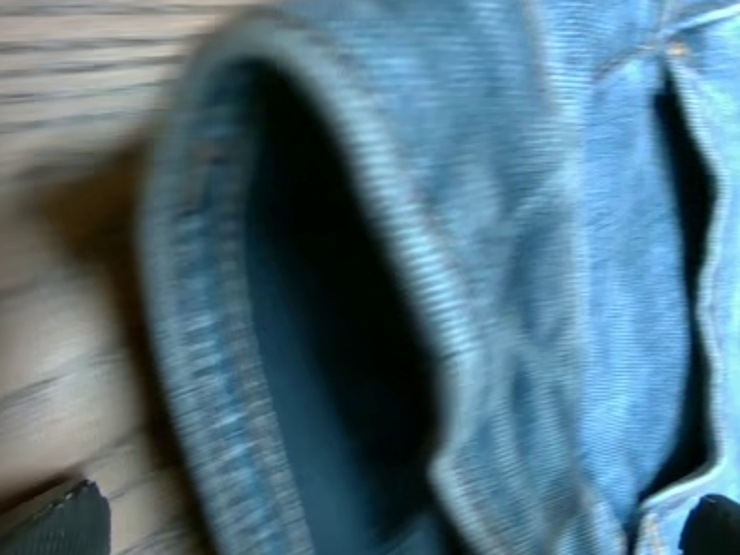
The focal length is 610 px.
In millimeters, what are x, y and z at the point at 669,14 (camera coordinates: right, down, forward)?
(81, -71, 162)

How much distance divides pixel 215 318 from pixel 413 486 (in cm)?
5.3

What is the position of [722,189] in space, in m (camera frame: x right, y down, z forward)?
(0.103, -0.026, 0.174)

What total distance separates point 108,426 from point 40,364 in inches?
0.57

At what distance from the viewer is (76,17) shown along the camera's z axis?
97 millimetres

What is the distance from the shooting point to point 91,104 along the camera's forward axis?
0.098m

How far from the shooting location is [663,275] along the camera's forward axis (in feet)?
0.539

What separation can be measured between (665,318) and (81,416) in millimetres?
143

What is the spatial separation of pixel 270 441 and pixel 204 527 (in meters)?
0.019

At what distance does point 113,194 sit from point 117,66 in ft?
0.067

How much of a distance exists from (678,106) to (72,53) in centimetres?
15.1

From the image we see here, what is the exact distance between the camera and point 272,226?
0.106 metres

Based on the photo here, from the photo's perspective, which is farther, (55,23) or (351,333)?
(351,333)

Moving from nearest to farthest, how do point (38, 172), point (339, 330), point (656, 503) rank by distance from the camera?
point (38, 172) → point (339, 330) → point (656, 503)

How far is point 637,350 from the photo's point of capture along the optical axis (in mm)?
157

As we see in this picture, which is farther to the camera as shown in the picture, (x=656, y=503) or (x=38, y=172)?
(x=656, y=503)

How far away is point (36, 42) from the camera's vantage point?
9.4 centimetres

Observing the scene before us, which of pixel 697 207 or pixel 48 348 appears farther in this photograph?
pixel 697 207

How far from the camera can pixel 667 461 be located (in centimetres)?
15.9

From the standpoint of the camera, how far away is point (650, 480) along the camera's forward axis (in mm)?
155

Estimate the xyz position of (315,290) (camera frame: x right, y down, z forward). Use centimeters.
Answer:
(-1.0, 0.3, 11.4)

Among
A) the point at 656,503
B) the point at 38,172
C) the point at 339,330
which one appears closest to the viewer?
the point at 38,172

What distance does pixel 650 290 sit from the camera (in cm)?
16.1
